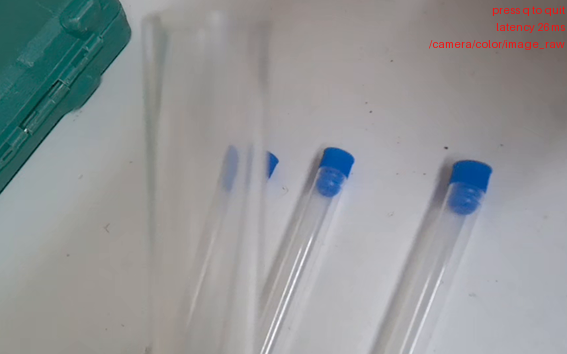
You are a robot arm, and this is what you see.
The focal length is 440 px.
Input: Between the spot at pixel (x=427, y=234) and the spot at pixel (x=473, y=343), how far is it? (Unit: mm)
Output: around 47mm
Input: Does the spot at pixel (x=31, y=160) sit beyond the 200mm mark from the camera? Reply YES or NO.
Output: YES
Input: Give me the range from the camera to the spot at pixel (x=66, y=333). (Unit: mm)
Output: around 222mm
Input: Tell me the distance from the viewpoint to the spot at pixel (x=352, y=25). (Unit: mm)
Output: around 275mm
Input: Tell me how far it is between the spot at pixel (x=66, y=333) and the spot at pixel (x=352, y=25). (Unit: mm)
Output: around 231mm
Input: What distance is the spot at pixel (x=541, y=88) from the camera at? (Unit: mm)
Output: around 242mm
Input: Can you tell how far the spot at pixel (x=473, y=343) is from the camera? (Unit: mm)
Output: around 199mm
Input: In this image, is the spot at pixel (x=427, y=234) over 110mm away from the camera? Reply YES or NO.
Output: YES
